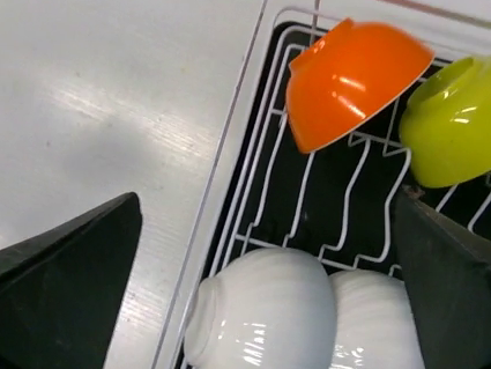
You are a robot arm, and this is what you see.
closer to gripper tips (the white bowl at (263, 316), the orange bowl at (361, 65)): The white bowl
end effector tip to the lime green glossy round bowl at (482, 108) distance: 19.7 cm
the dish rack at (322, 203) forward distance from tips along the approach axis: 12.6 cm
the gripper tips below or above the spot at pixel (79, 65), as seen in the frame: Below
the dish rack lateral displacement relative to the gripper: 3.8 cm right
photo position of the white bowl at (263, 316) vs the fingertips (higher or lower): Lower
